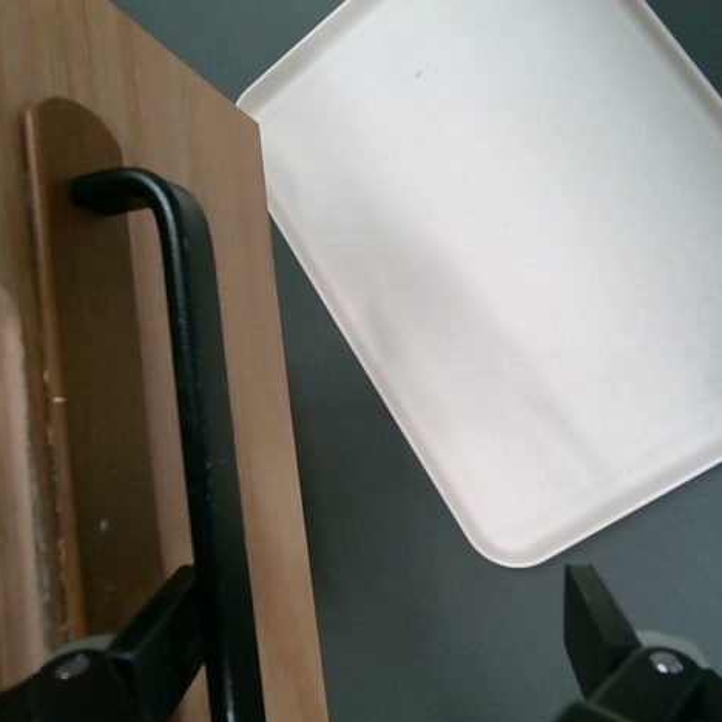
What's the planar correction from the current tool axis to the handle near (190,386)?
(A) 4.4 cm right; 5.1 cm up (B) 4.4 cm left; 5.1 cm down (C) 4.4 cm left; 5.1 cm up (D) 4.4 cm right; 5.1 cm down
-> (C)
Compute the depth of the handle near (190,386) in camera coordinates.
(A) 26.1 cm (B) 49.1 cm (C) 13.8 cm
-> (C)
